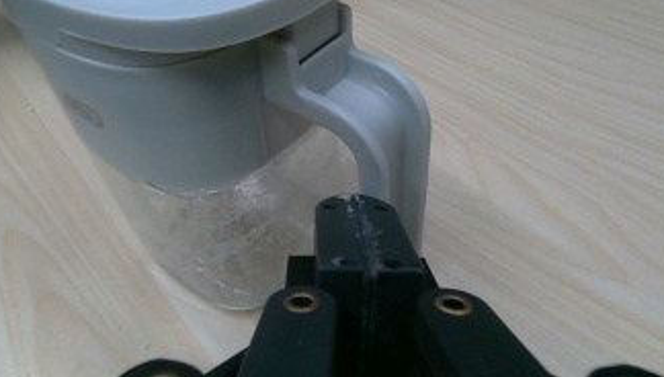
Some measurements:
Measured from the camera, point 558,177 sits behind point 593,337 by fifty-one millimetres.
The z-distance from the camera to point 542,140 is two hundred twenty-one millimetres.
The depth gap between point 410,257 and the farther point 1,171 is one hundred thirty-two millimetres.
Seen from the camera, of point 89,222 and point 564,93 the further one is point 564,93.
The straight-line distance between point 542,140 and point 593,337 is one hundred millimetres.
The segment joining point 558,177 and point 89,222 has a length of two hundred nine millimetres.
